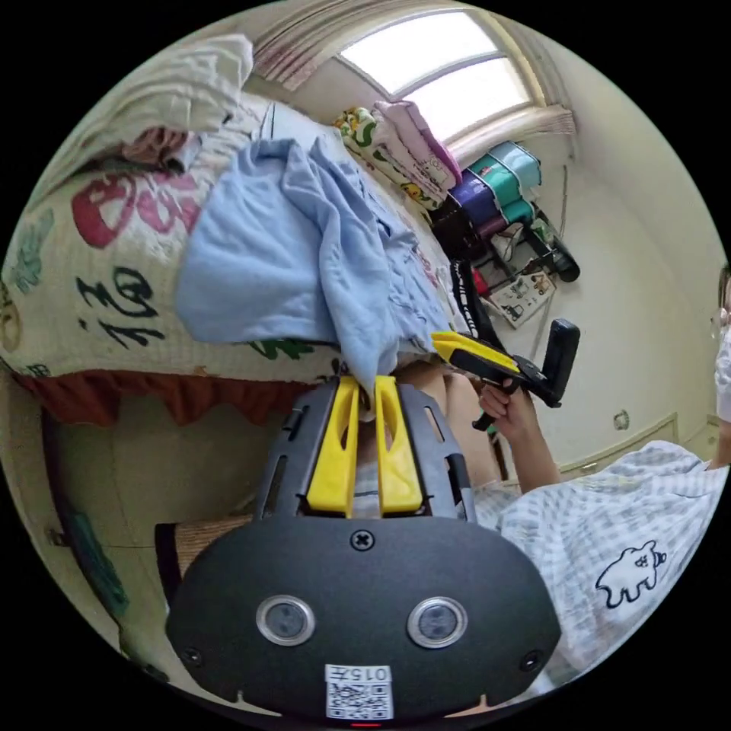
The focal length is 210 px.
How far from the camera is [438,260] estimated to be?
1.01 m

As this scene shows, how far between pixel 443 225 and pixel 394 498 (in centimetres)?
229.7

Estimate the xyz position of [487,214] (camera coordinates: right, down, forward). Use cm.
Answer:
(121.4, -159.7, 159.9)

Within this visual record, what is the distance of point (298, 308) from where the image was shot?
19.4cm

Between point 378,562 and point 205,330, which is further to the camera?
point 205,330

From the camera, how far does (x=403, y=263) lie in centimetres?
47.8

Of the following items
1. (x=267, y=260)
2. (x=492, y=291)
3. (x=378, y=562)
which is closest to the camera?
(x=378, y=562)

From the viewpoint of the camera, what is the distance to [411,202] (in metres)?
1.31

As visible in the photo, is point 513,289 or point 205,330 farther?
point 513,289

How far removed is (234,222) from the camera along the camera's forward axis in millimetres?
168

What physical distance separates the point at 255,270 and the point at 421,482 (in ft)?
0.70

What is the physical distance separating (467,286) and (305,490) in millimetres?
881

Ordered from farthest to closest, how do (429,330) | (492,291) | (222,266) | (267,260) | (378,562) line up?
(492,291) → (429,330) → (267,260) → (222,266) → (378,562)

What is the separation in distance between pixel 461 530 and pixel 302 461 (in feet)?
0.19

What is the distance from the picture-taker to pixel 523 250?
1744 mm

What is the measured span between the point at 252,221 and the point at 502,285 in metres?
2.31

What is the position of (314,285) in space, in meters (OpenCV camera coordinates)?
(-0.056, -0.093, 0.213)

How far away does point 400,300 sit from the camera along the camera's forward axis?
366mm

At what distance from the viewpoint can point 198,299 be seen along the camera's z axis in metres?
0.14

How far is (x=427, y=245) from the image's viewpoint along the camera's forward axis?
0.97 m

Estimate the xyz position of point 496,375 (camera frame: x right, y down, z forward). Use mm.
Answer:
(155, 2, 229)

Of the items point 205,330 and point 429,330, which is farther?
point 429,330

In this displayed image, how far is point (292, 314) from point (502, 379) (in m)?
0.25
